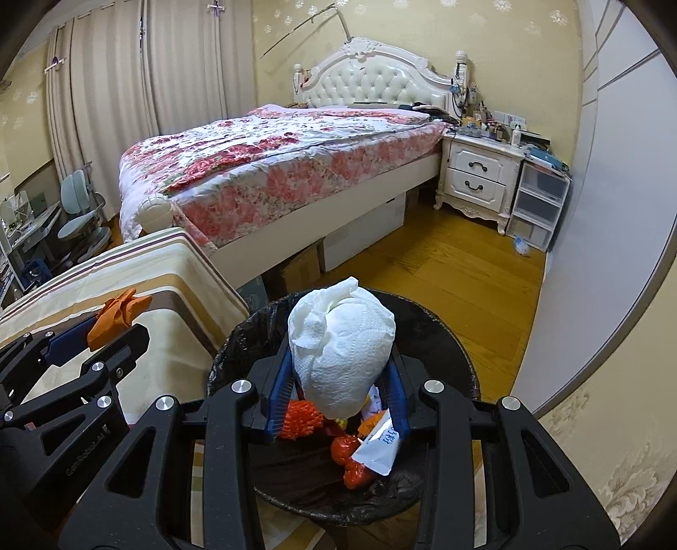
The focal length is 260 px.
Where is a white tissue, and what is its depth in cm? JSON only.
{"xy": [342, 333], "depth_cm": 9.3}
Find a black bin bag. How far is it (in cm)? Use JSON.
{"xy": [297, 476], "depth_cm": 19.6}
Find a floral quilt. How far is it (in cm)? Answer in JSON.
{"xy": [231, 176], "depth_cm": 64.0}
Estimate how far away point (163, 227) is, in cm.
50.5
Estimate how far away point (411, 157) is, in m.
1.259
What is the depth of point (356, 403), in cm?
9.2
